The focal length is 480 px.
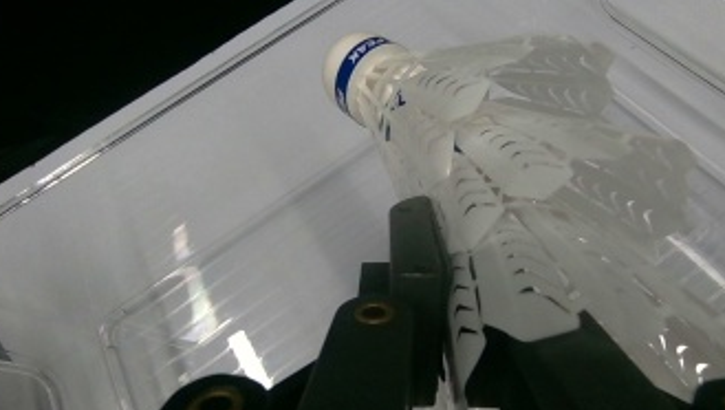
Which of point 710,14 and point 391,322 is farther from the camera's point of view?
point 710,14

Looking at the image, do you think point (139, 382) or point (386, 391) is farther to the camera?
point (139, 382)

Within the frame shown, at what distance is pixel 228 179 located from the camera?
0.816ft

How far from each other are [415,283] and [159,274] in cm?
18.6

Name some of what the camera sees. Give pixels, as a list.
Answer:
- shuttlecock (461, 128)

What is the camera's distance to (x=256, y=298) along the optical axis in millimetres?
210

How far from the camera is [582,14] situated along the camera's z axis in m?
0.238

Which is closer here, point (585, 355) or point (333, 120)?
point (585, 355)

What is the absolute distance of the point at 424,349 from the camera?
0.078 m

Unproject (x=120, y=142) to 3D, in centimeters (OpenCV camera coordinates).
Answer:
(-13.7, -3.5, 28.5)

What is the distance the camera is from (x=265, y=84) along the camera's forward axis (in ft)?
0.897

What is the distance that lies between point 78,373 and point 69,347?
0.014 meters

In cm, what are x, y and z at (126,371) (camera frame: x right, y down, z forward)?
(-10.1, 7.2, 21.1)

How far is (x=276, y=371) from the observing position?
19.2 centimetres

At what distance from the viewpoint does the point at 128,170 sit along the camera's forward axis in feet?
0.890

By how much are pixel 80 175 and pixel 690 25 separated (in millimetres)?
325

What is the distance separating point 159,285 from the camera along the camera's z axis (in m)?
0.227
